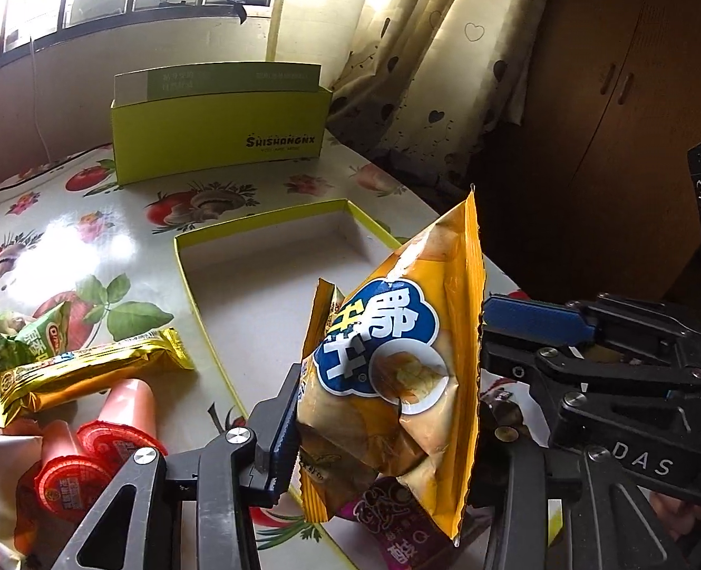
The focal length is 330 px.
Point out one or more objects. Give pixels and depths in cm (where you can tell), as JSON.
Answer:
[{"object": "purple packet", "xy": [413, 543], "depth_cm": 9.9}, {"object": "yellow chip bag", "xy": [397, 374], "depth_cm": 7.9}, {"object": "gold bar", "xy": [86, 374]}, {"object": "yellow-rimmed white tray", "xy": [265, 220], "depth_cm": 24.1}]

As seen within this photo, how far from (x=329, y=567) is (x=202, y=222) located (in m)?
0.281

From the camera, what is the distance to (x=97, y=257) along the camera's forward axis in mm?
216

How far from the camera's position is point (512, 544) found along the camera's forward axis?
4.0cm

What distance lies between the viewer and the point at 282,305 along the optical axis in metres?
0.221

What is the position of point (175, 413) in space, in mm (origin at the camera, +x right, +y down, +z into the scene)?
(-99, 70, 152)

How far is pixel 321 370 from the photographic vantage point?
0.085m

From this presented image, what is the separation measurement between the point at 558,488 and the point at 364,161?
434 millimetres

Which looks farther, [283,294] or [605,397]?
[283,294]

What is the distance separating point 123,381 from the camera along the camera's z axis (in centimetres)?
13.3

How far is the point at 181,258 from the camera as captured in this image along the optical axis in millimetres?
207

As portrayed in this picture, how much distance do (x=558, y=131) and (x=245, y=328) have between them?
92.0cm

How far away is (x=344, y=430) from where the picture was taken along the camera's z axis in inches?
3.28

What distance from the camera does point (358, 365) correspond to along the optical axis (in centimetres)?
8.2

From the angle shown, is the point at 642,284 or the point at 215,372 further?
the point at 642,284

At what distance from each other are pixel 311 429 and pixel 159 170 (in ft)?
1.180

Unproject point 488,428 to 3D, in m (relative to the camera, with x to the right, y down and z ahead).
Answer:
(0.038, 0.040, 0.078)

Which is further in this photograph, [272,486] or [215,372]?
[215,372]
